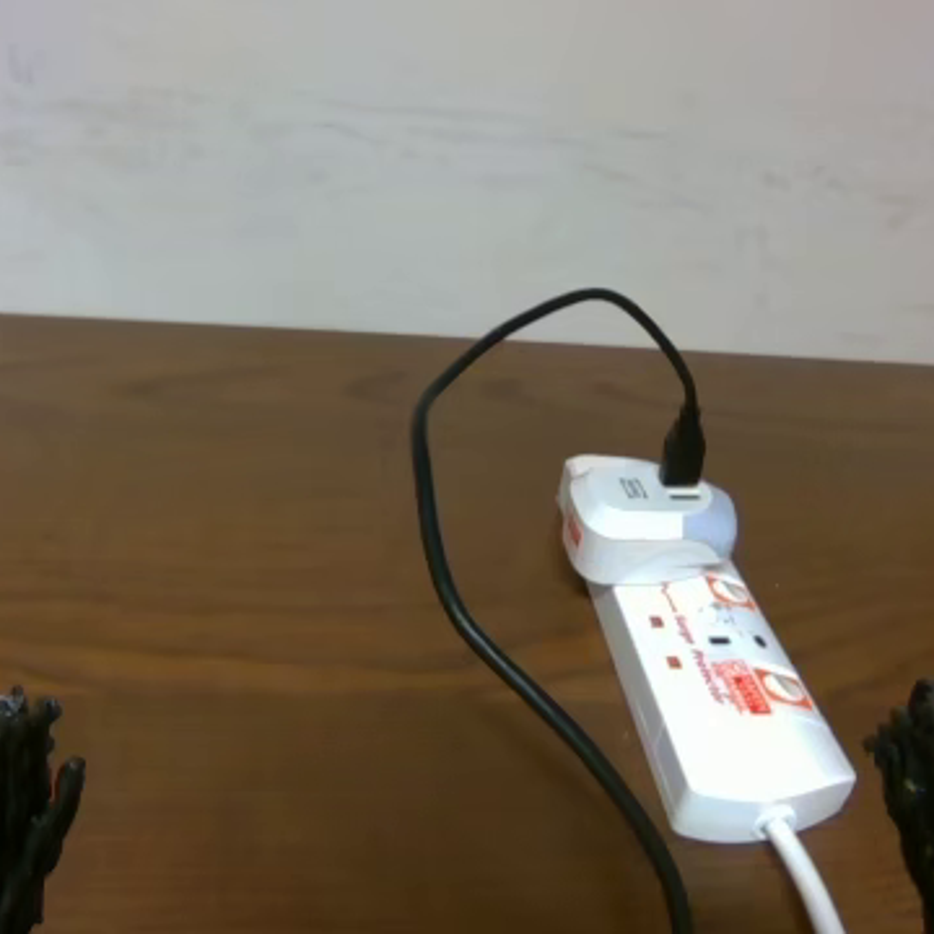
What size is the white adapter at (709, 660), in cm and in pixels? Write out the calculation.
True size ≈ 15.5 cm
Edges: (633, 461), (776, 834)
Size in the image = √((776 − 633)² + (834 − 461)²) = 399 px
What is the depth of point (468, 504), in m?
0.436
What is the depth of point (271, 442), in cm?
47.1
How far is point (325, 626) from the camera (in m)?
0.348
